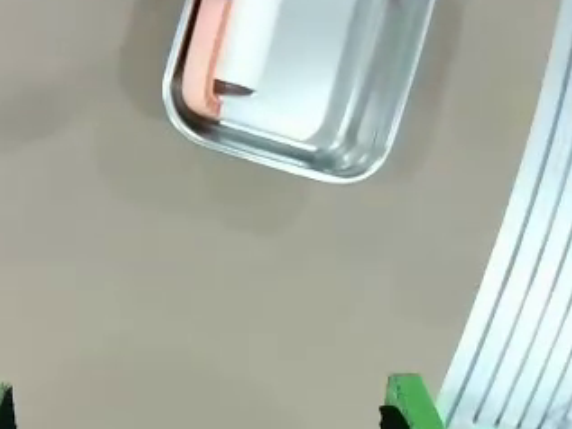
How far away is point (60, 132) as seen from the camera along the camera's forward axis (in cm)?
36.5

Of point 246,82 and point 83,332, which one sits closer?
point 246,82

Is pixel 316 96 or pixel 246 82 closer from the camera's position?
pixel 246 82

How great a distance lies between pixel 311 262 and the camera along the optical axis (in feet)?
1.354

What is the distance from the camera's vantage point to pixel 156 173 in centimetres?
38.2

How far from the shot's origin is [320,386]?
1.412ft

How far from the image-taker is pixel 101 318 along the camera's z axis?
0.390m

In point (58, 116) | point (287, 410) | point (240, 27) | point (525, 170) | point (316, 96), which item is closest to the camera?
point (240, 27)

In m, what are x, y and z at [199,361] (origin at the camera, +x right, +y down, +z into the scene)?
(-0.054, 0.094, 0.409)

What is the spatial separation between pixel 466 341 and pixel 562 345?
12.0 centimetres

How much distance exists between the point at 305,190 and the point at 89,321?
15.7 cm

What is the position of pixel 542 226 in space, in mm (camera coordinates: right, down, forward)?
(253, 11, 614)

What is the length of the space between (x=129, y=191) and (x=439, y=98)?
0.669 ft

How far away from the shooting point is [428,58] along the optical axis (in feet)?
1.332

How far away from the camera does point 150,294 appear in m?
0.394

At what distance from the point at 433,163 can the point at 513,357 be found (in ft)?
1.017

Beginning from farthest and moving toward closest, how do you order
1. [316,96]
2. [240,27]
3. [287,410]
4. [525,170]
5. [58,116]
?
[525,170], [287,410], [316,96], [58,116], [240,27]

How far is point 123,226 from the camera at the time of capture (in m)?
0.383

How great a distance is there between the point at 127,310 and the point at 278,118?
0.492ft

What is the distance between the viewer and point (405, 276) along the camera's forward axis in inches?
16.86

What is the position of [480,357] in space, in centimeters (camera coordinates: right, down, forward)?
(19.6, 14.0, 62.4)

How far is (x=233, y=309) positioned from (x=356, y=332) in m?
0.084

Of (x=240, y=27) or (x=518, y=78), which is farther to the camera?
(x=518, y=78)
